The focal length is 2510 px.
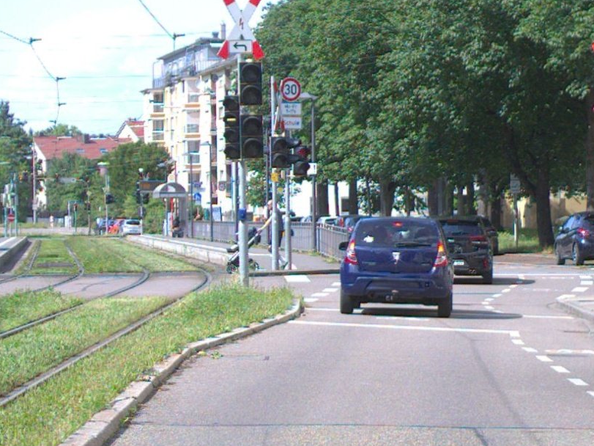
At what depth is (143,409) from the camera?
1829cm

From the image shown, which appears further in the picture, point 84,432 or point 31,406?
point 31,406

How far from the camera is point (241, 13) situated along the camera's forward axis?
1676 inches

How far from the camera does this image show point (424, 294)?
37554 mm

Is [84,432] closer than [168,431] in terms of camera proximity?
Yes

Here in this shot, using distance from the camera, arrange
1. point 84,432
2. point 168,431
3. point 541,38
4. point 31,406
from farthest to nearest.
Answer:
point 541,38 → point 31,406 → point 168,431 → point 84,432

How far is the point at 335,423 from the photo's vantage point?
59.2 feet

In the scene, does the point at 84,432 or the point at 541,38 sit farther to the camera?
the point at 541,38

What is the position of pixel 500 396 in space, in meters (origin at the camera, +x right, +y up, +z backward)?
(1.72, -1.46, -21.23)

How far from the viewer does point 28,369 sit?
2330 cm

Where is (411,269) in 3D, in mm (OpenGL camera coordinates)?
(1700, -692, -37399)

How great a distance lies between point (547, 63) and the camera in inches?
2932

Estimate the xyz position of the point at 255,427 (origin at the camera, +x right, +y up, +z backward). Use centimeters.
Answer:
(-29, -145, -1790)

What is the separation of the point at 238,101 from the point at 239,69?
29.4 inches

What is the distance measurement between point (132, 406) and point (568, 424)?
3.19 metres

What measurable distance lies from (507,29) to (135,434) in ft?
182

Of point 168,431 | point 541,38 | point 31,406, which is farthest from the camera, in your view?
point 541,38

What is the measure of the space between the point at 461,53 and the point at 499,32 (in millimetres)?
1786

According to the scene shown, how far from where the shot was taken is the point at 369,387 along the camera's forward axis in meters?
22.0

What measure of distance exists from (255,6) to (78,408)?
24639mm

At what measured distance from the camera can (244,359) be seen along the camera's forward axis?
999 inches

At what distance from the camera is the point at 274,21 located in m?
42.4

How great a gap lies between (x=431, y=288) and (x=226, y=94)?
7.40 meters
